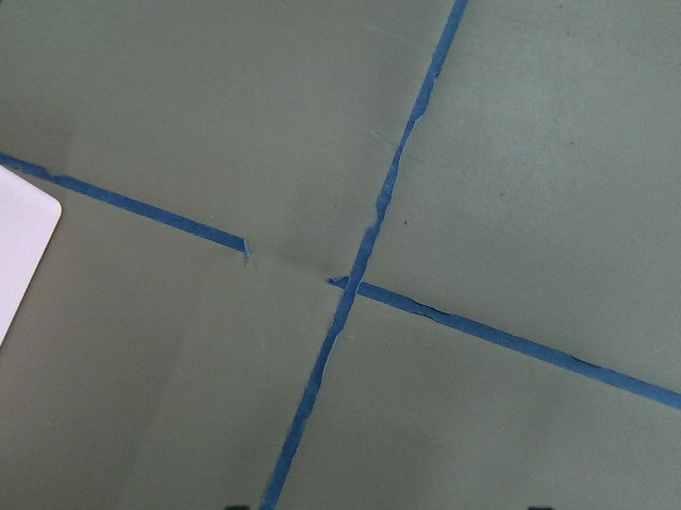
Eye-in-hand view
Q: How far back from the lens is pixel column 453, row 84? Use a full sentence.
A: The range from the camera to pixel column 453, row 84 is 0.388 metres.
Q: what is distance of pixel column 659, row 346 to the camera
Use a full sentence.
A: Pixel column 659, row 346 appears at a camera distance of 0.336 metres.
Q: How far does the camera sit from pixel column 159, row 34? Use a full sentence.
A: The distance from the camera to pixel column 159, row 34 is 0.423 metres.
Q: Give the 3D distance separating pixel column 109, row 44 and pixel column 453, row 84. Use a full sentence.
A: Taking depth into account, pixel column 109, row 44 and pixel column 453, row 84 are 0.297 metres apart.
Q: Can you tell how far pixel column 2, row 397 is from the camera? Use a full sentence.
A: Looking through the camera, pixel column 2, row 397 is about 0.377 metres away.
